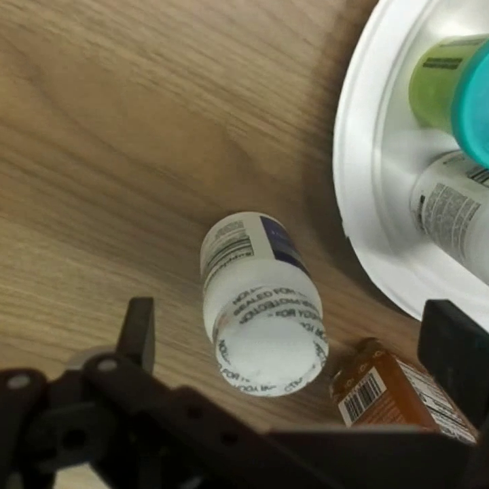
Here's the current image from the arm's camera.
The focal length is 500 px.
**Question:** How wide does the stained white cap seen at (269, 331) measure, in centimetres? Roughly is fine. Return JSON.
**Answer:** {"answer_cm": 4}

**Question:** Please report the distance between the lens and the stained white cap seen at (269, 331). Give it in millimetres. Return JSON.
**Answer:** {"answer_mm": 168}

